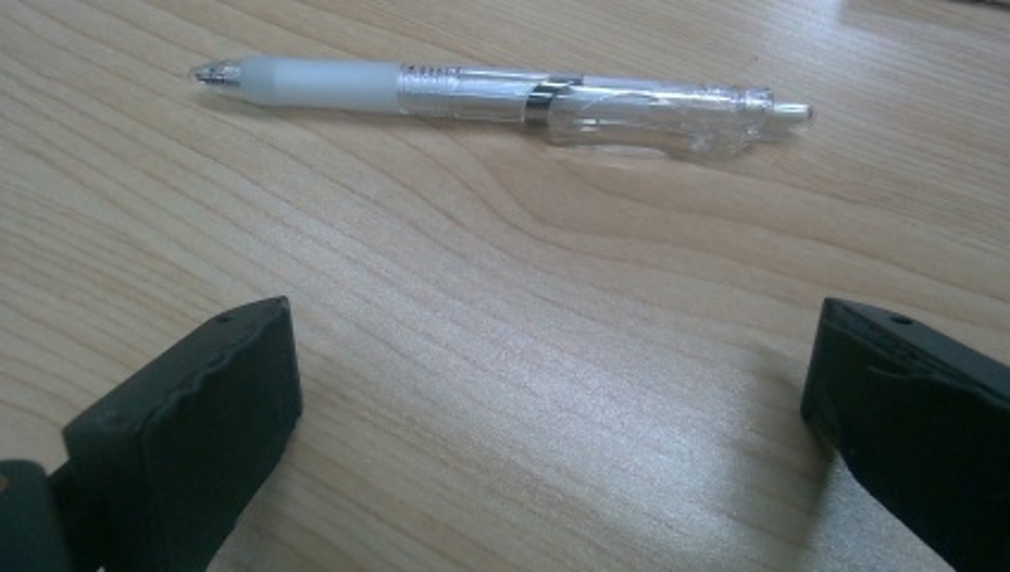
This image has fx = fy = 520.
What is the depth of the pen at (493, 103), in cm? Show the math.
Real span ≈ 14.5 cm
Endpoints: (198, 82), (794, 126)
Span in the image = √((794 − 198)² + (126 − 82)²) = 598 px
Depth = focal length × real span ÷ span in the image = 520 × 14.5 ÷ 598 = 12.6 cm
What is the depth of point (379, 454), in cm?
9.4
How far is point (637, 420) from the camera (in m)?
0.10
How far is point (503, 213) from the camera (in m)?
0.12
